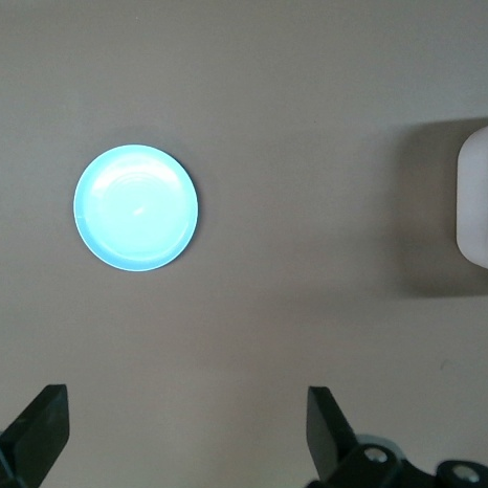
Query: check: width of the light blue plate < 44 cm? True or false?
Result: True
